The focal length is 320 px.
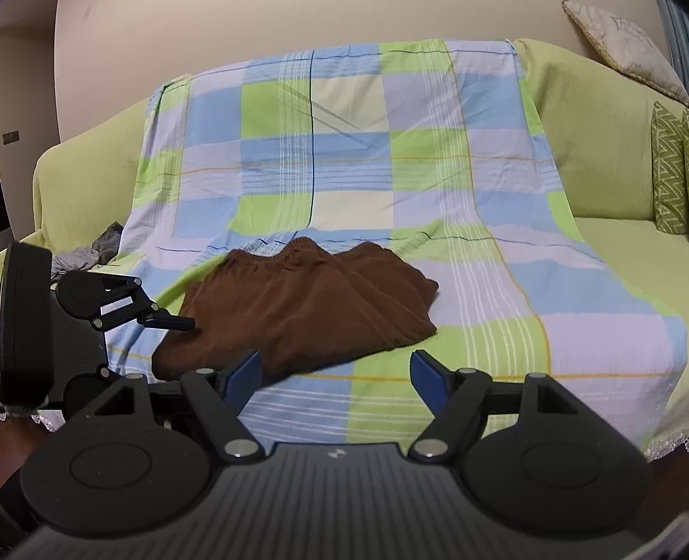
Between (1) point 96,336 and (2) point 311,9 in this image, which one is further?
(2) point 311,9

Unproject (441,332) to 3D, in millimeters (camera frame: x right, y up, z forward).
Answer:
(88, -47, 279)

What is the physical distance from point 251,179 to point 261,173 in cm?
2.6

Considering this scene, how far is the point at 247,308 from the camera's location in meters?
0.300

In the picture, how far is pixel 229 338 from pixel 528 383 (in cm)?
24.6

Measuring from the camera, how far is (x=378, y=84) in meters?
0.626

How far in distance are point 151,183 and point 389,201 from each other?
591mm

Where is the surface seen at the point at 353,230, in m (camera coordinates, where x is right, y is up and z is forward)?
(0.016, 0.087, 0.559)

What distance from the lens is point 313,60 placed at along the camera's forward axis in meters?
0.643

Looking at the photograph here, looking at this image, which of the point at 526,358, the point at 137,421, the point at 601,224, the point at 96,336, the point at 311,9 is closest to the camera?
the point at 137,421

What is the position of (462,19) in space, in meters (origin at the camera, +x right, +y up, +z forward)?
(0.390, 0.838, 0.732)

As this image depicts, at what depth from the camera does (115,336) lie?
1.065 ft

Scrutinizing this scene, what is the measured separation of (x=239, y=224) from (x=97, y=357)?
48.9 cm

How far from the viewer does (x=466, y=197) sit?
0.598 meters

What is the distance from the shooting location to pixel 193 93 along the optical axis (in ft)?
2.218

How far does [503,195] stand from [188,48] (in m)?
1.096

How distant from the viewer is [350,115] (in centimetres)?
65.0

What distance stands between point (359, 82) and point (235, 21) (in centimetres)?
58.6

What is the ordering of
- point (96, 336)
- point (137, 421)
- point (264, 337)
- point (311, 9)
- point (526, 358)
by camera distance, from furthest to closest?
1. point (311, 9)
2. point (264, 337)
3. point (526, 358)
4. point (96, 336)
5. point (137, 421)

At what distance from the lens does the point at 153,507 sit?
0.118 ft

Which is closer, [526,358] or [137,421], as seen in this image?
[137,421]

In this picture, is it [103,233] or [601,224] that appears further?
[103,233]

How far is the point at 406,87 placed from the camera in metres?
0.617
